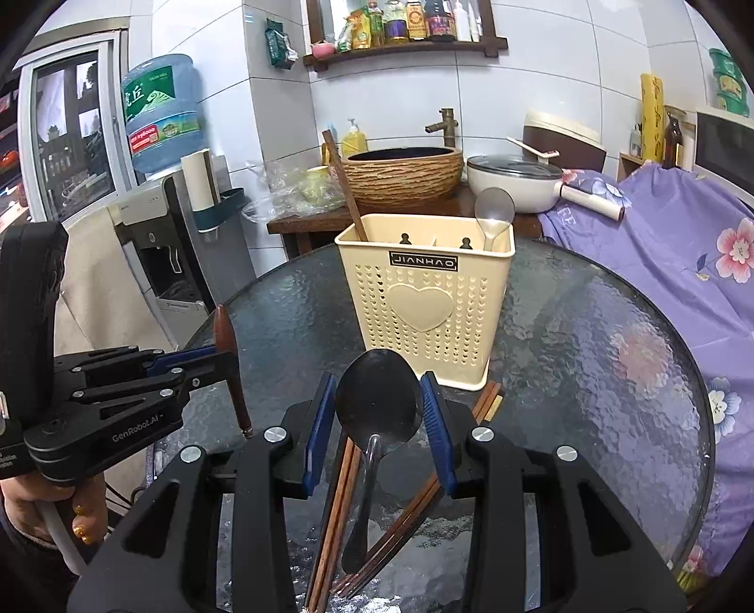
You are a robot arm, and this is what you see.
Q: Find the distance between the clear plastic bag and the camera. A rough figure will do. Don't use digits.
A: eight hundred eight millimetres
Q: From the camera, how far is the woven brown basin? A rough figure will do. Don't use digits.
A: six hundred ninety-four millimetres
